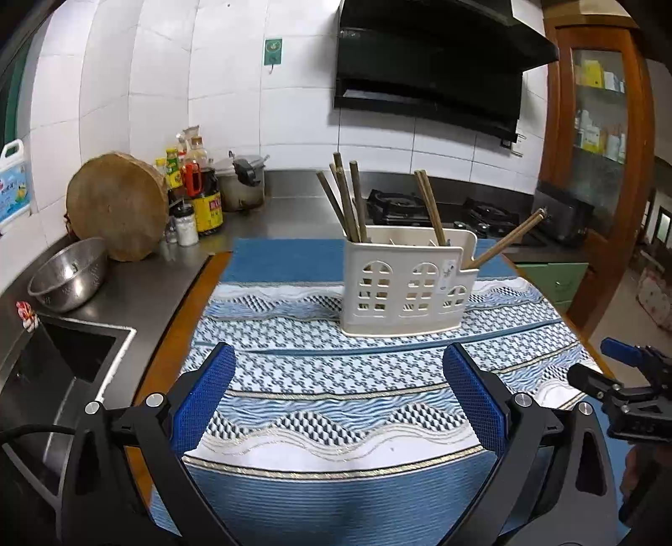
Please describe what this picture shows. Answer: The picture shows a kitchen in which black gripper jaws with blue pads face a light-coloured plastic holder and several wooden sticks on a cloth-covered table, with a sink, a stove and bottles around it.
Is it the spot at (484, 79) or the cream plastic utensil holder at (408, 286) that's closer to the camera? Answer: cream plastic utensil holder at (408, 286)
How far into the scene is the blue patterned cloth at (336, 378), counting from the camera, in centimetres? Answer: 30.0
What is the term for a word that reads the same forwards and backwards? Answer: Such a word is called a palindrome.
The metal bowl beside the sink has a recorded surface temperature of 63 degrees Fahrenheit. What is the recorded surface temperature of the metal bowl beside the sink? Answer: The recorded surface temperature of the metal bowl is 63 degrees Fahrenheit.
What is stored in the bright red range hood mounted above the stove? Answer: The range hood is black, not red.
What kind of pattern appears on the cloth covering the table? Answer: The cloth has blue and white bands with wavy lines and small repeated geometric shapes.
